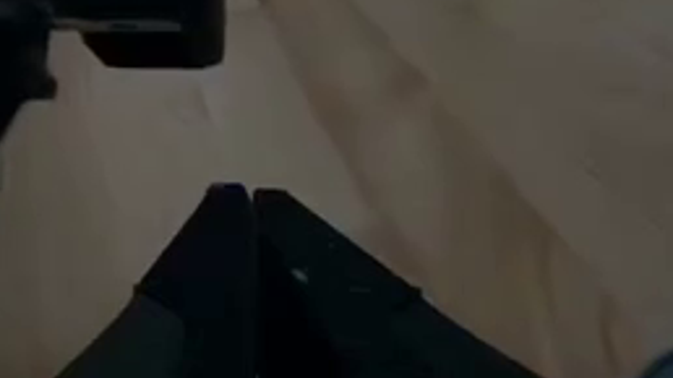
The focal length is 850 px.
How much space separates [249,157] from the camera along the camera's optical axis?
1.102 feet

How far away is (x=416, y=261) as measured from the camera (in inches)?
11.18

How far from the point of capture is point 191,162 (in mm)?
336

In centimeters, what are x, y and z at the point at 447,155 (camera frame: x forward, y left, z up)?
(32.7, -4.0, 1.3)

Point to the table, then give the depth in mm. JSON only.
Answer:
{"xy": [251, 118], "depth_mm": 357}

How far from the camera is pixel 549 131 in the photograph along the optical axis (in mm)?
335

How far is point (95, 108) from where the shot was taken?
0.38 metres

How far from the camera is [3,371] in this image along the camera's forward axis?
256mm

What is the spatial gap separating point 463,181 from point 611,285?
6.4 cm

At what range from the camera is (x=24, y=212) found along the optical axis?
31.8cm

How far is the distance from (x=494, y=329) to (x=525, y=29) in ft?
0.60

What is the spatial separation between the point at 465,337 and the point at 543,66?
315 mm

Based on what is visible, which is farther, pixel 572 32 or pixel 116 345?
pixel 572 32

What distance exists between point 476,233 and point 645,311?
0.06 metres

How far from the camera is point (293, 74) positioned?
384 mm

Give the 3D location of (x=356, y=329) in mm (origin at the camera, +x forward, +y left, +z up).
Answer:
(72, -1, -11)

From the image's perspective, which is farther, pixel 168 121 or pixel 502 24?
pixel 502 24
